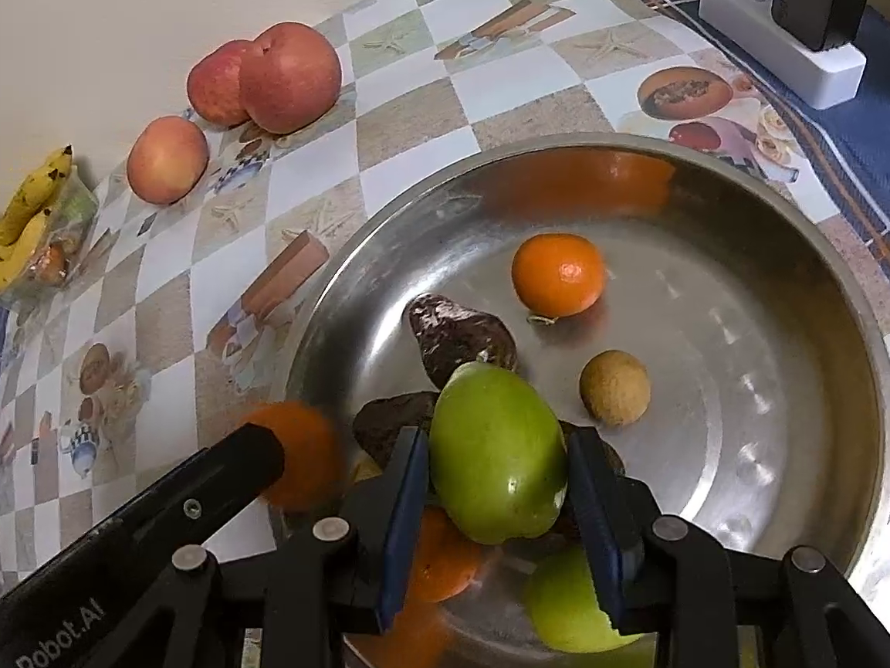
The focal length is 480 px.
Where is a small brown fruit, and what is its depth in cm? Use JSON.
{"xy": [615, 388], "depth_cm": 15.7}
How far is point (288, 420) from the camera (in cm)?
14.6
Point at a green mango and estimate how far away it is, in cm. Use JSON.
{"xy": [495, 453], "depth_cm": 11.4}
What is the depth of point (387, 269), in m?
0.204
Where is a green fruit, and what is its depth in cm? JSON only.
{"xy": [576, 608], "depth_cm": 11.6}
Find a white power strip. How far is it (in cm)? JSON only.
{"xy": [781, 36], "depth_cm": 19.7}
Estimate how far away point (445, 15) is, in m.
0.316
